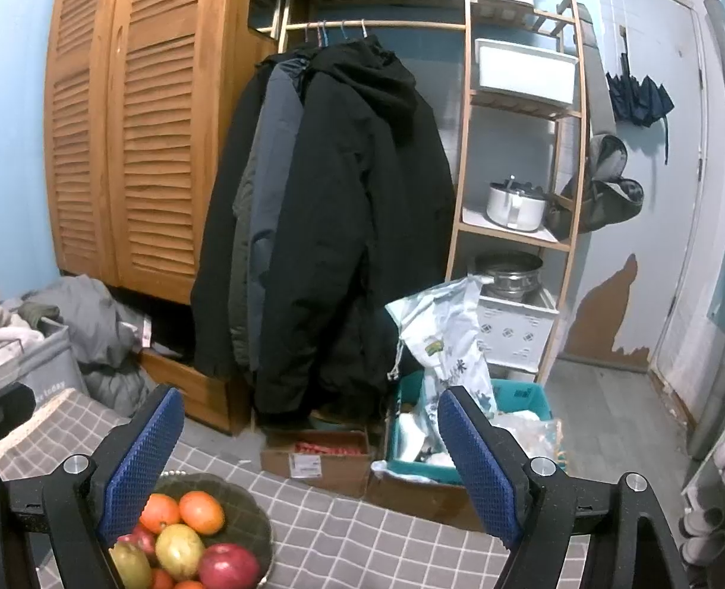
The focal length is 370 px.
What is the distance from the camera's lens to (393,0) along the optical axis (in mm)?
817

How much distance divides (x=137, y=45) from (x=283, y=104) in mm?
469

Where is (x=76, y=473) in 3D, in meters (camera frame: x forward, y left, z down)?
(0.056, 0.063, 0.042)

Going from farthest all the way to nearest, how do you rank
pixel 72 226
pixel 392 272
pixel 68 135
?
pixel 72 226
pixel 68 135
pixel 392 272

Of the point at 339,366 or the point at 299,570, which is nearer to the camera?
the point at 299,570

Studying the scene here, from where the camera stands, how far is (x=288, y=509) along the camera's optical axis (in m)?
0.45

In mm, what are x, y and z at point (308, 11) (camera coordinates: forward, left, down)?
(880, 132, -877)

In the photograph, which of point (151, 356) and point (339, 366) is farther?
point (151, 356)

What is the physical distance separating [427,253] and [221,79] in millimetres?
579

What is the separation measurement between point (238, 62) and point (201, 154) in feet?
0.75

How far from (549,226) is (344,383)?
683 mm

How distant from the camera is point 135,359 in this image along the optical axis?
0.97m

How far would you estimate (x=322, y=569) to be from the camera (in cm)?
36.4

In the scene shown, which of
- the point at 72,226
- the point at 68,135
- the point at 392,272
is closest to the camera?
the point at 392,272

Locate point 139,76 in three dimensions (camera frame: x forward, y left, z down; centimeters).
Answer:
(66.0, 52.6, -54.5)

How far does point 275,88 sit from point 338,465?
0.85 m

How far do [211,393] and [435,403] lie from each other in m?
0.62

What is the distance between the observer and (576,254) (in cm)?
103.8

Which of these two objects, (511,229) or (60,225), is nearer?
(511,229)

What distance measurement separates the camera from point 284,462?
2.644 feet

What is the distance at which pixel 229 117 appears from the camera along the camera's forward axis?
68.9cm

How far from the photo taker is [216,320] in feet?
2.42

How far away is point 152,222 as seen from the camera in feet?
2.62
